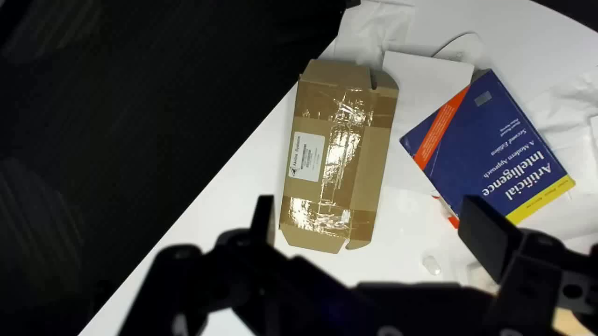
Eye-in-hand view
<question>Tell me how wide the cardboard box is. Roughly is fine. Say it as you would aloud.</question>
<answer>One hundred forty-nine millimetres.</answer>
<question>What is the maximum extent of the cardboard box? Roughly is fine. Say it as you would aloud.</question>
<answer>Three hundred eleven millimetres.</answer>
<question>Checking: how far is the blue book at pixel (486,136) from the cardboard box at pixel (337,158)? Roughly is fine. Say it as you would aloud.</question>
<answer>Two hundred forty-two millimetres.</answer>
